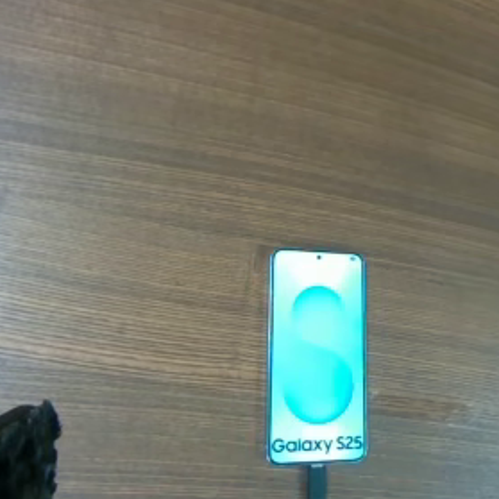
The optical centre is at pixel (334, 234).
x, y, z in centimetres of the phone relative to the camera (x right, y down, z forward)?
[-1.0, 6.0, 41.0]

